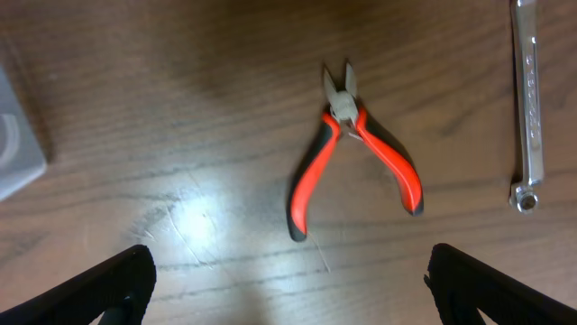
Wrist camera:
> what's the in-plane offset to the blue-and-white screwdriver box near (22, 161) from the tool tip's line
(Unit: cm)
left by 14.9 centimetres, up by 0.3 centimetres
> Give the lateral move that would center the gripper on the silver wrench. (Unit: cm)
right by 16.2 centimetres
> how much further does the gripper need to advance to be level with the blue-and-white screwdriver box
(Unit: cm)
7.6 centimetres
